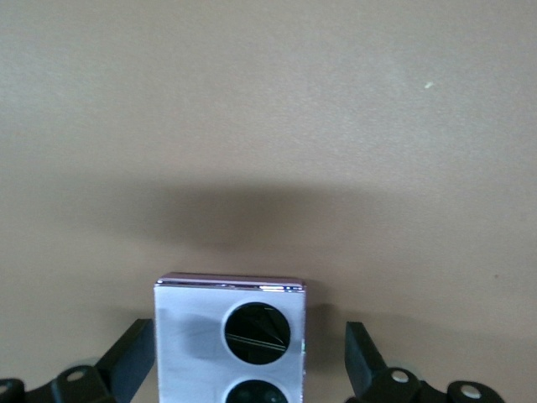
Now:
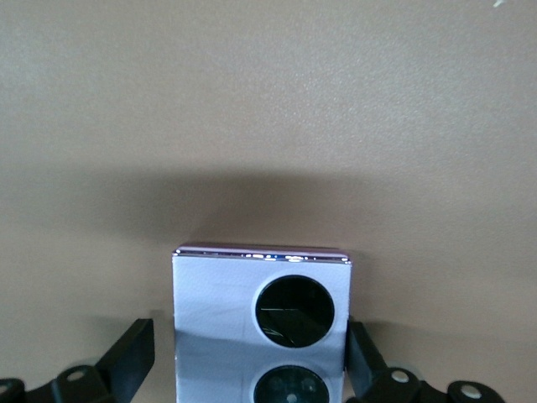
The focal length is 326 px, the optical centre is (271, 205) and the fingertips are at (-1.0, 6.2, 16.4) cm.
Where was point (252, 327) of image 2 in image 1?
[222, 347]
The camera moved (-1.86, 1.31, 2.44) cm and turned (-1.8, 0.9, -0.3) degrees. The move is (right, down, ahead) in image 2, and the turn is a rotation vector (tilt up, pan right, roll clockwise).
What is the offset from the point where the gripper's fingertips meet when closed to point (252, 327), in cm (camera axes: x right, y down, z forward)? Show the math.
Same point in image 1: (222, 347)
Lens distortion: small
Corrected for the turn = (222, 347) rotated by (1.8, -0.9, 0.3) degrees = (217, 335)
Disparity in x = 217 - 252 = -35 px
Pixels from centre = 217 - 271 = -54 px
Depth = (focal length × move right - pixels from centre × move ahead) / disparity = (326 × (-1.86) - (-54) × 2.44) / (-35) = (-606.36 - (-131.76)) / (-35) = -474.6 / (-35) = 13.6 cm
Right of the camera = (x - centre x) × depth / focal length = (252 - 271) × 13.6 / 326 = -0.8 cm
Down from the camera = (y - centre y) × depth / focal length = (327 - 205) × 13.6 / 326 = 5.1 cm
From the fingertips = (right, down, depth) - fingertips = (-0.8, 5.1, 13.6) - (-1.0, 6.2, 16.4) = (0.2, -1.1, -2.8) cm
Would closing now pinch that exact spot? maybe
